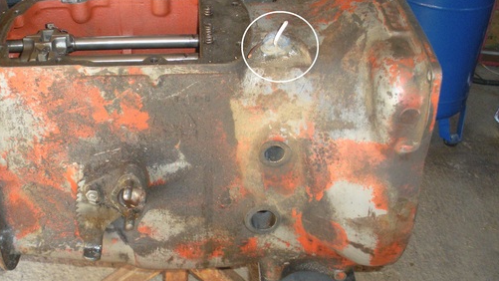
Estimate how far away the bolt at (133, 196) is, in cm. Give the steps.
Opposite edges: (118, 197), (145, 197)
Actual size: about 4.4 cm
Size in the image = 145 - 118 = 27 px
Focal length: about 710 px
Distance from the camera = focal length * actual size / size in the image = 710 * 4.4 / 27 = 115.7 cm
